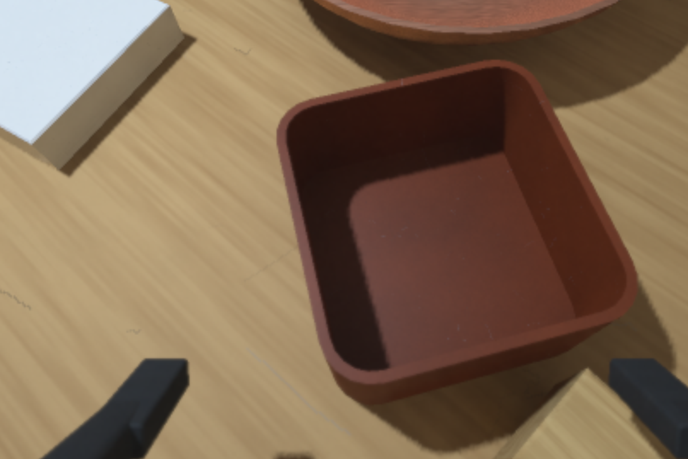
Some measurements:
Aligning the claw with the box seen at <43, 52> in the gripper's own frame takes 5 inches left and 3 inches up.
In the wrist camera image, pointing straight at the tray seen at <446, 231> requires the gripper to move up.
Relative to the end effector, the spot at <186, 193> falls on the left.
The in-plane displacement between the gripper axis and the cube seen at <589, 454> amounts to 2 inches right and 1 inch down.
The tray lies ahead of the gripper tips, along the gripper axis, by 3 inches.
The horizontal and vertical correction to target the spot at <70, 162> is 5 inches left and 2 inches up.
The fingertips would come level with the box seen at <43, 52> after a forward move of 4 inches.
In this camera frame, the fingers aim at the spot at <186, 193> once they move up.
